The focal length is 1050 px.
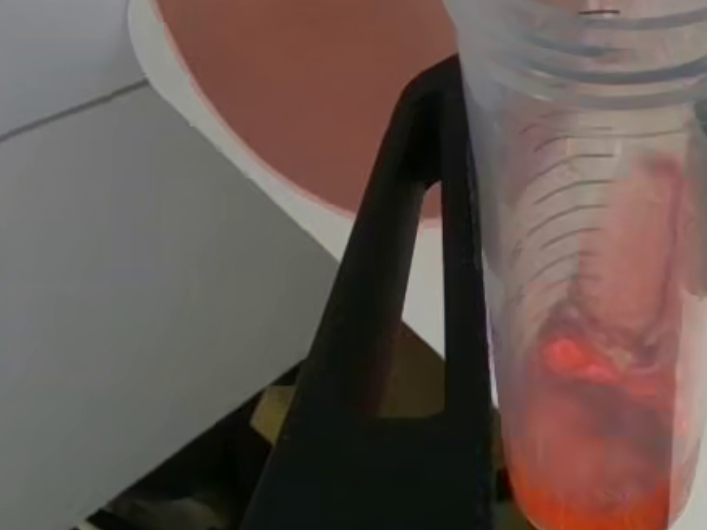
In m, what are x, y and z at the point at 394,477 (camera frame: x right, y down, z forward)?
(0.003, 0.015, 0.078)

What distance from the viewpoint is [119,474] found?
2.479 feet

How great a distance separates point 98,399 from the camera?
2.140ft

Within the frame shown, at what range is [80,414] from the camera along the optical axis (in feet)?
2.119

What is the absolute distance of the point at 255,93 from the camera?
0.303 m

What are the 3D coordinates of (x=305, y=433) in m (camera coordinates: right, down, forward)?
(-0.003, 0.012, 0.081)

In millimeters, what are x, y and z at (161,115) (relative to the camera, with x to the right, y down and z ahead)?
(-87, -71, 502)

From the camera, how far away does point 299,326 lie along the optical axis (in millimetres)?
843

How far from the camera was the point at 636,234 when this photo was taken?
107mm

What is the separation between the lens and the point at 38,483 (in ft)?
2.172

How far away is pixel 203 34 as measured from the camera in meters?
0.301

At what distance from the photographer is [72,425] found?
2.126 feet

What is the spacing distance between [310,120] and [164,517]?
81.6 cm

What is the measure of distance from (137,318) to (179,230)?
0.208ft

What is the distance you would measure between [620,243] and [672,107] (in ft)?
0.061

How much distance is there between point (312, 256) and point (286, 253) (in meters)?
0.046
